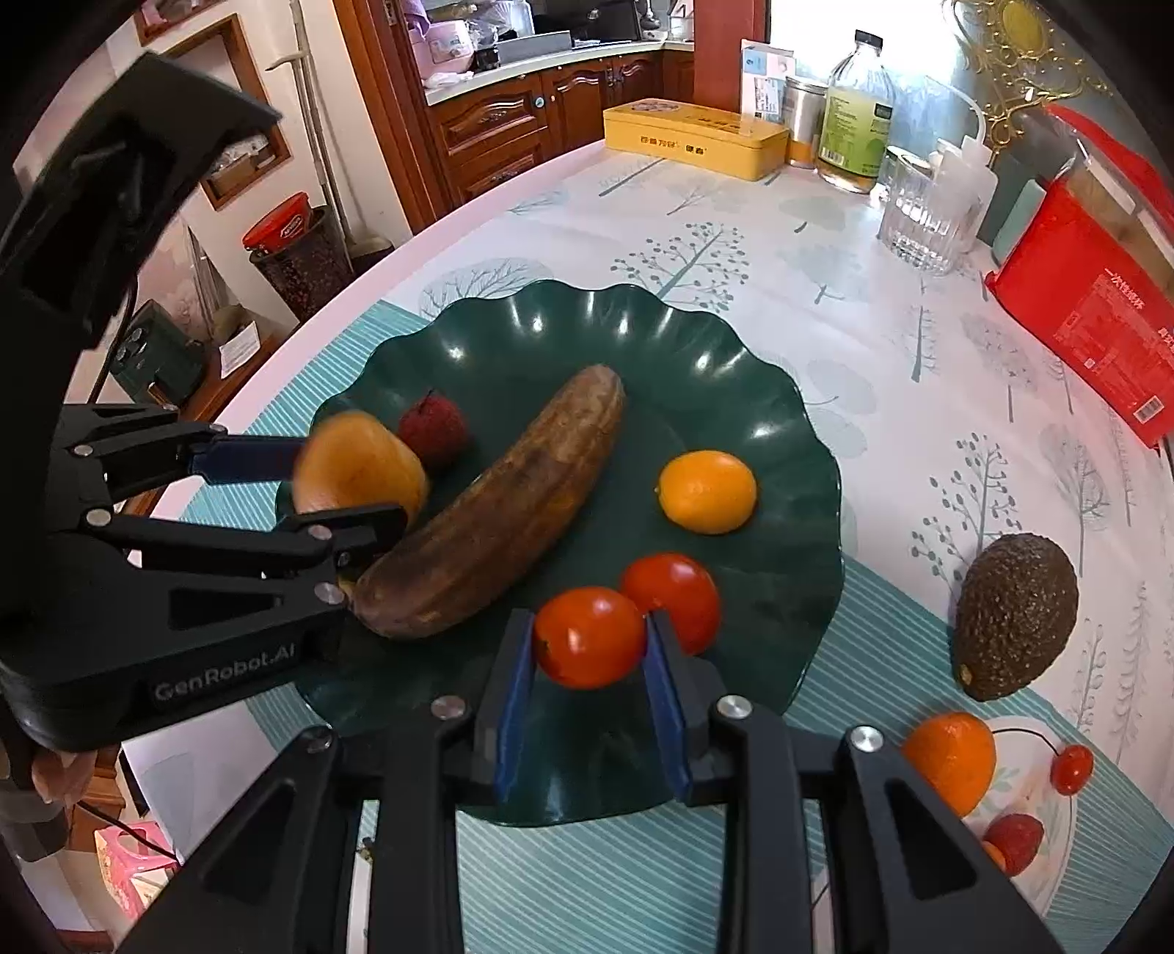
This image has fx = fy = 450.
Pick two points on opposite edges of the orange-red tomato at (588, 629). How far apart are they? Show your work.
Actual size ≈ 2.6 cm
Opposite edges: (583, 587), (595, 687)
Size in the image = √((595 − 583)² + (687 − 587)²) = 101 px
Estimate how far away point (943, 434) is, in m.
0.191
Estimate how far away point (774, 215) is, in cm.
29.5
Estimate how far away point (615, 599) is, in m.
0.112
